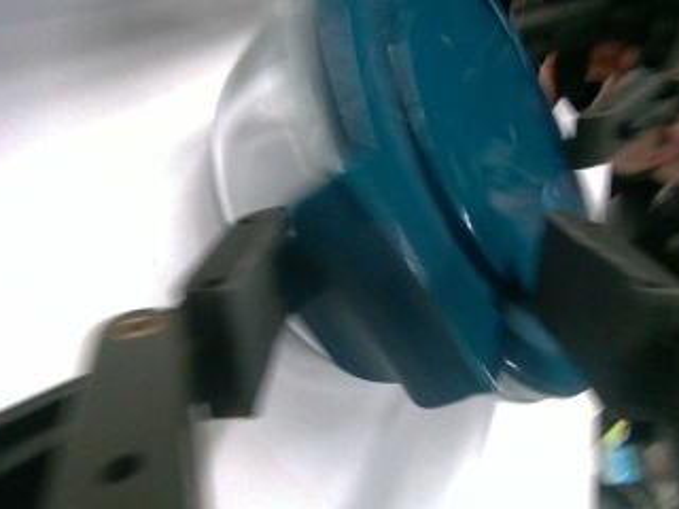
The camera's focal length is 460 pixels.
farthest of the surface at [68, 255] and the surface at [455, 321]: The surface at [68, 255]
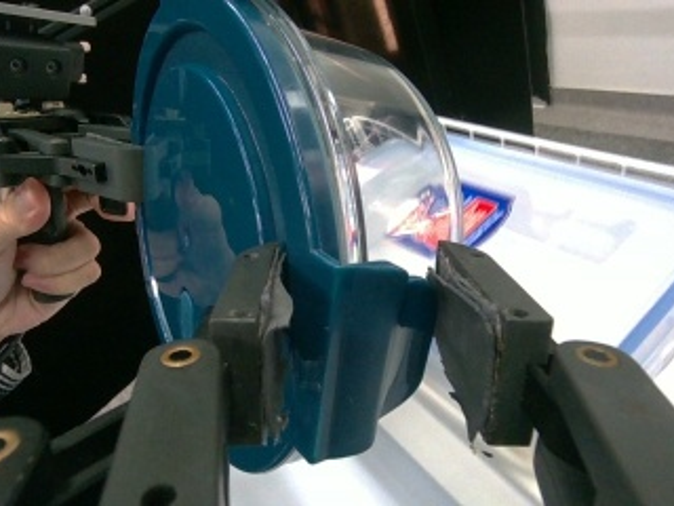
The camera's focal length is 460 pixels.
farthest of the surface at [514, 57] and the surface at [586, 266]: The surface at [514, 57]
